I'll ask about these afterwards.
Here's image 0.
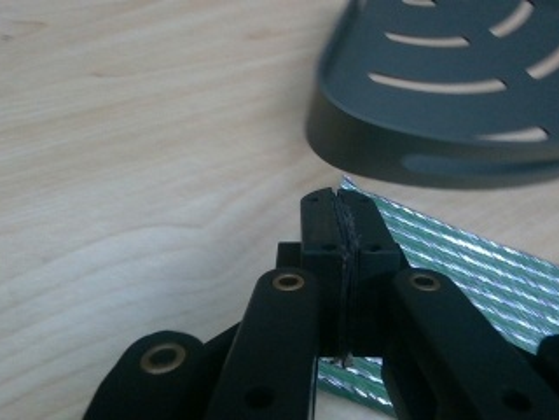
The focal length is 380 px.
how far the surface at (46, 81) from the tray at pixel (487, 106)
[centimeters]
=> 25.1
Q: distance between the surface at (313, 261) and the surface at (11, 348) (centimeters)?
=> 13.9
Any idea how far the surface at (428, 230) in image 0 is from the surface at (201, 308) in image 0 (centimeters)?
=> 11.1
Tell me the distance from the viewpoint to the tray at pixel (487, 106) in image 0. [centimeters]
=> 21.9
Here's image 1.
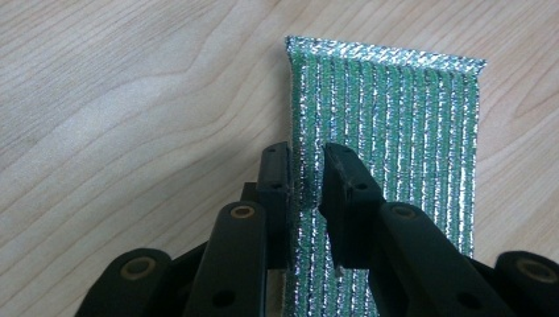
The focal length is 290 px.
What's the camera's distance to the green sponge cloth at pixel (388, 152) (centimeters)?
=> 11.6
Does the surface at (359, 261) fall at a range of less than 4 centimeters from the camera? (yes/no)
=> no
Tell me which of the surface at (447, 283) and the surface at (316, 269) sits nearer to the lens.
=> surface at (447, 283)
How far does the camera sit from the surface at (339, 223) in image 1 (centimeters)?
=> 8.1
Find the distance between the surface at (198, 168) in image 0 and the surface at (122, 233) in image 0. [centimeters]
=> 4.7
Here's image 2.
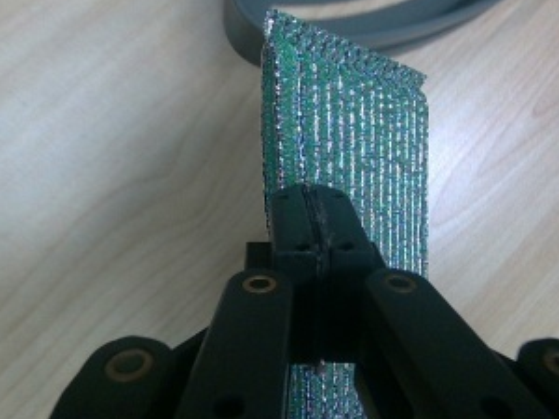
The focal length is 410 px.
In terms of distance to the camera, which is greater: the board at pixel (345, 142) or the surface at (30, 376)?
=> surface at (30, 376)
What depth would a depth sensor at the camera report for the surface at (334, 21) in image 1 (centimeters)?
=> 13.4
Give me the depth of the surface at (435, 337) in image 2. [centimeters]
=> 6.1
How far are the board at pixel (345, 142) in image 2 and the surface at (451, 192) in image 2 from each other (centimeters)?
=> 11.1
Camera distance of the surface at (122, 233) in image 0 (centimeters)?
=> 17.5
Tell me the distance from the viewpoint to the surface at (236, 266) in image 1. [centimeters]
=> 5.6
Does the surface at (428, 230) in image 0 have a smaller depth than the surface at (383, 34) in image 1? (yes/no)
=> no
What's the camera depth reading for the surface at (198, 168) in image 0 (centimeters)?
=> 19.2
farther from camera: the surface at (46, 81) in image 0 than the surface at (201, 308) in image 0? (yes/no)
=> yes
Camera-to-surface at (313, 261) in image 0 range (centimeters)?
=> 8.0
